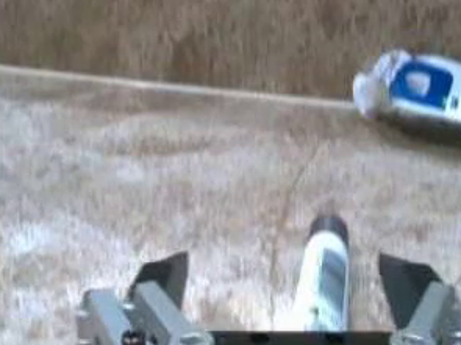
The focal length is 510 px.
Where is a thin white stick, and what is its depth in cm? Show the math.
Pixel: (321, 275)
Edges: (300, 272), (349, 272)
Apparent size = 349 - 300 = 49 px
Physical size ≈ 2.2 cm
Distance = focal length * physical size / apparent size = 510 * 2.2 / 49 = 22.9 cm
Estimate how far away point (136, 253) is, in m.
0.278
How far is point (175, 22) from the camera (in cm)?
43.9
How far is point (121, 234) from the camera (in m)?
0.293
